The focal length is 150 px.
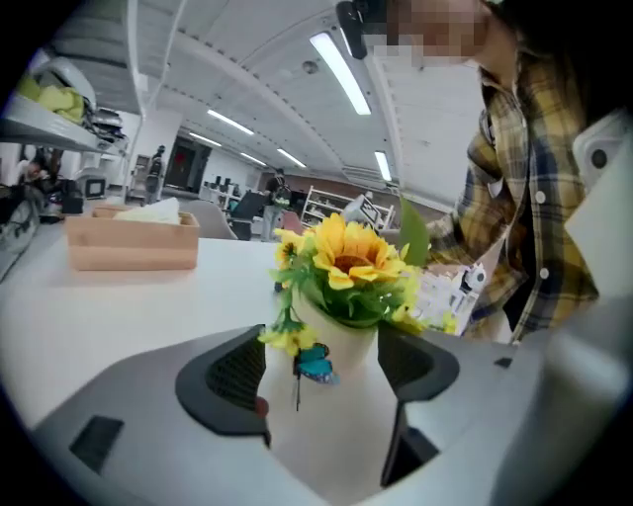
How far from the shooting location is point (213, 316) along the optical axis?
16.3cm

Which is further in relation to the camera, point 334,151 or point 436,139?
point 334,151

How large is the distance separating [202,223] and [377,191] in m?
4.86

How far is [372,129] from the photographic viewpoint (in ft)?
7.51

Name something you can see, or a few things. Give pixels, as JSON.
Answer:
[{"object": "white flower pot", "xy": [331, 400]}, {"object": "small blue butterfly", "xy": [315, 365]}, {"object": "tray", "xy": [132, 242]}]

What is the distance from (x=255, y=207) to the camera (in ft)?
5.70

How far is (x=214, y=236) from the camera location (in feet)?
2.90

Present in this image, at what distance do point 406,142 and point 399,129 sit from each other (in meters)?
0.37

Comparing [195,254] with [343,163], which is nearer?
[195,254]

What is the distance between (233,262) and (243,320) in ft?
0.61

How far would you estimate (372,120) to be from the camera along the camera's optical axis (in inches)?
79.26

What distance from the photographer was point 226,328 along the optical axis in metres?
0.16

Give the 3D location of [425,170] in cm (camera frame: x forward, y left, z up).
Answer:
(277.8, -245.8, 191.1)

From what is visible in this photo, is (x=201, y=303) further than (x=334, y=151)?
No

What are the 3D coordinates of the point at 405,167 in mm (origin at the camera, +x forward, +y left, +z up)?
(3094, -2098, 2101)

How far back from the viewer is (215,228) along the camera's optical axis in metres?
0.89

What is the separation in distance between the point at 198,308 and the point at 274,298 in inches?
4.98

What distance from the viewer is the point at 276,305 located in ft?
0.79
